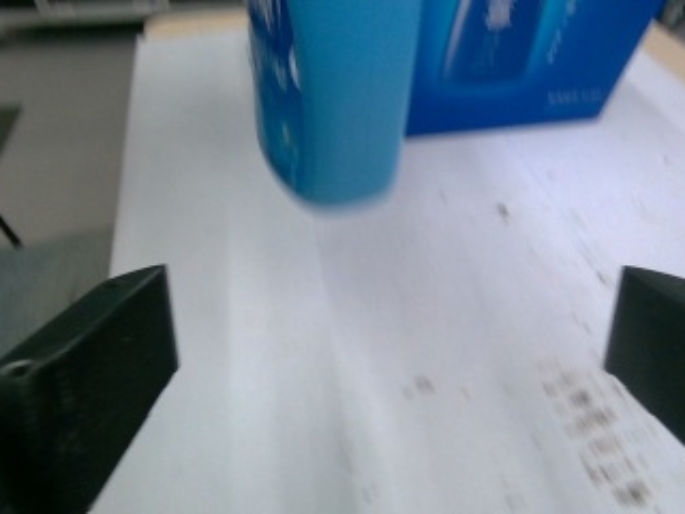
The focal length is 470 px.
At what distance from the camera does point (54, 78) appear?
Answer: Roughly 153.2 cm.
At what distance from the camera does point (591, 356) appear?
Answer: Roughly 25.0 cm.
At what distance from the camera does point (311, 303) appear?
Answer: Roughly 26.9 cm.
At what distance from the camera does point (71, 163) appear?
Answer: Roughly 126.8 cm.
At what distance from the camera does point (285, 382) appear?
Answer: Roughly 23.8 cm.
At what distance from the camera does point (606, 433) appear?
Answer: Roughly 22.4 cm.
